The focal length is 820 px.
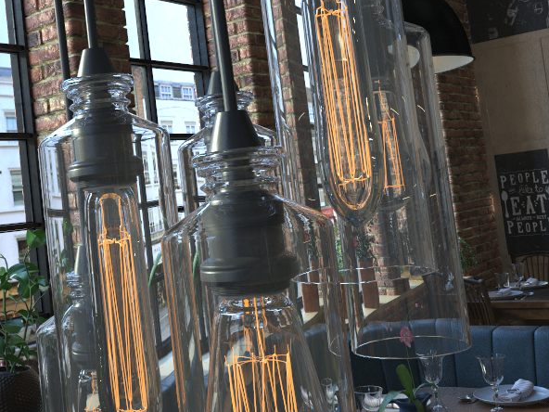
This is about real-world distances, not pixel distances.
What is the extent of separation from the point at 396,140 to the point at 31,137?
9.02 ft

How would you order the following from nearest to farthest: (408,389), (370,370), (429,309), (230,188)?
(230,188) < (429,309) < (408,389) < (370,370)

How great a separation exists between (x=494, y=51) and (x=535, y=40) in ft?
0.98

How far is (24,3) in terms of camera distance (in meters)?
3.01

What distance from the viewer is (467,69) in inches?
259

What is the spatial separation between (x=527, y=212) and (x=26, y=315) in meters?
4.76

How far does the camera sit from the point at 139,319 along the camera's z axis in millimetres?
439

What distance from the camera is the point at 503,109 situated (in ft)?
21.7

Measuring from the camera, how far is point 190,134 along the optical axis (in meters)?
3.88

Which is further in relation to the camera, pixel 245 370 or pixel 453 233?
pixel 453 233

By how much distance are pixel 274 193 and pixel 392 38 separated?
0.44 feet

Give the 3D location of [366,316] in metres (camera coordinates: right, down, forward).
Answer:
(0.06, 0.07, 0.57)

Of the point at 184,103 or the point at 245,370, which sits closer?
the point at 245,370

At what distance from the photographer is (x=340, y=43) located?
0.44 m

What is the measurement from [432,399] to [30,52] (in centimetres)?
206

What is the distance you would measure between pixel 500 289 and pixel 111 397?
17.8 feet

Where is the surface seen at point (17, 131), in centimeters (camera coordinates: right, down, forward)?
(-97, -28, 299)

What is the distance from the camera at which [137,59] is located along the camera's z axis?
141 inches

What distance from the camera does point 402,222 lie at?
45 cm

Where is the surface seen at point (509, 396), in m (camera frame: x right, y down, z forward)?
(0.84, 0.68, 3.22)

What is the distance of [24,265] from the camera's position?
2591 mm

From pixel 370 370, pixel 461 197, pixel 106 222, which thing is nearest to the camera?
pixel 106 222

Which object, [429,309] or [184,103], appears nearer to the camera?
[429,309]
